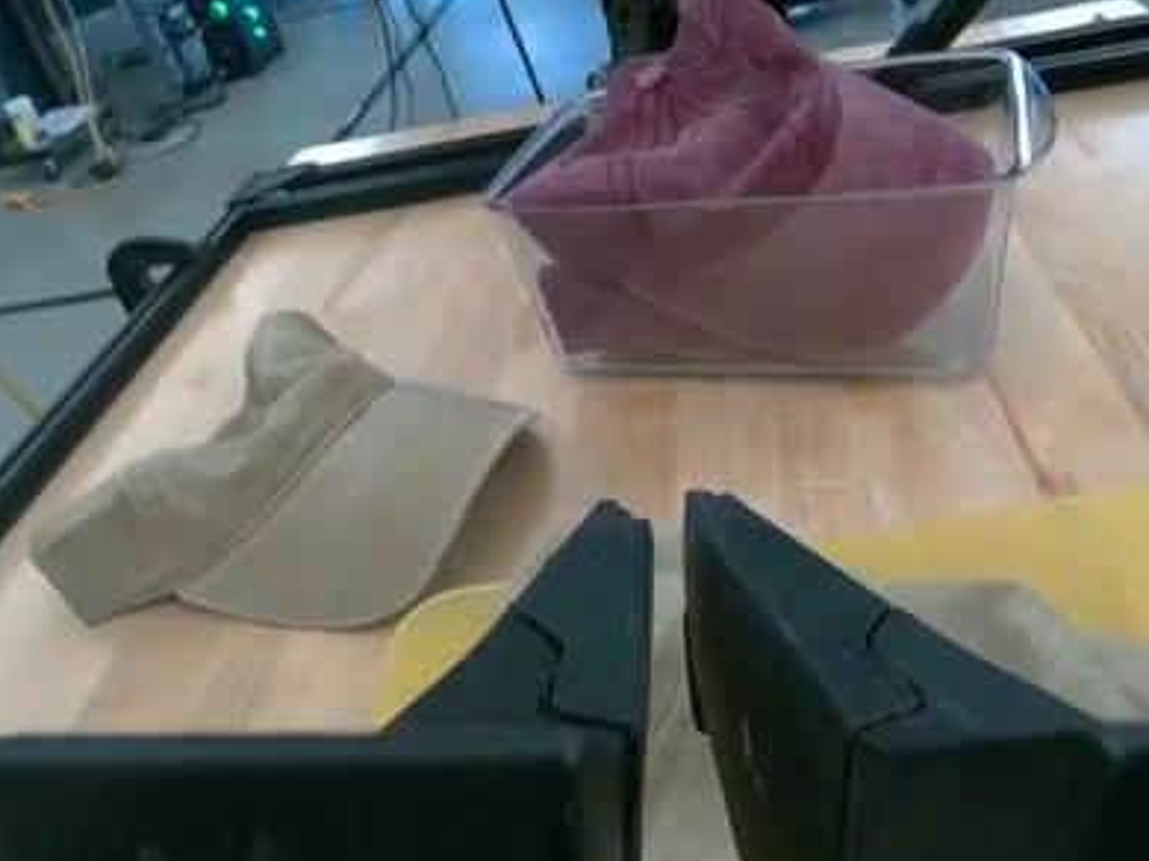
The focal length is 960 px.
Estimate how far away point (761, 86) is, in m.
0.43
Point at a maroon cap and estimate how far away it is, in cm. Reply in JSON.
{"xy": [720, 266], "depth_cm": 42.4}
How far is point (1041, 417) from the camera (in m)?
0.40
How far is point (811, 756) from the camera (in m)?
0.07
